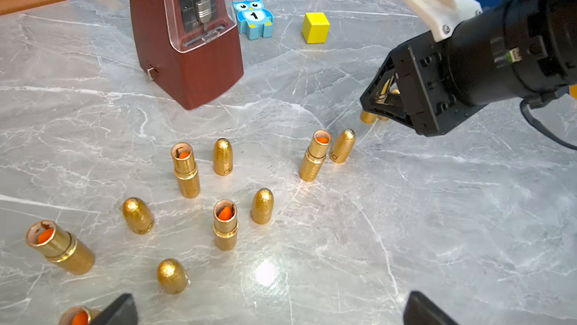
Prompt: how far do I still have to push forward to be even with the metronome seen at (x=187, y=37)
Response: approximately 8.8 inches

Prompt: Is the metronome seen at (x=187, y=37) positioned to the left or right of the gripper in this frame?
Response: left

